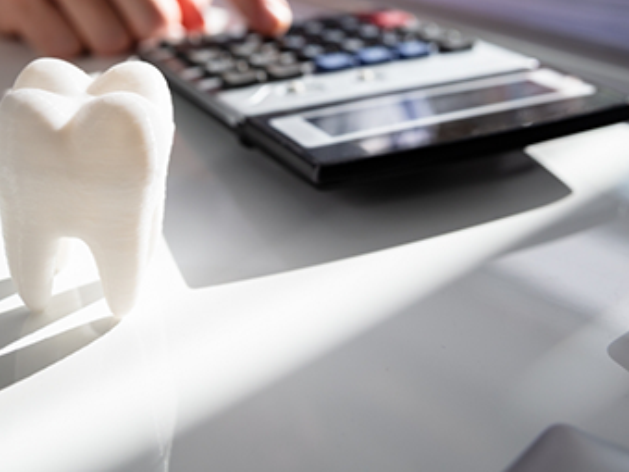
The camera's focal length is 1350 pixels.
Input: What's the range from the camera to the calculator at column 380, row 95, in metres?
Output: approx. 0.540 metres
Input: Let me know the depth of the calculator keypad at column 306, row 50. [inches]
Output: approx. 22.9 inches
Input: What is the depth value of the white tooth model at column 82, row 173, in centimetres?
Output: approx. 41.5 centimetres
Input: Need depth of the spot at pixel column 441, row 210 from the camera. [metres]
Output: approx. 0.494 metres
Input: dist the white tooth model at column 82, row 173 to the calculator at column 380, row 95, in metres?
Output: approx. 0.158 metres
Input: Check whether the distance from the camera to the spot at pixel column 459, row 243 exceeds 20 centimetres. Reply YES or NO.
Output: YES
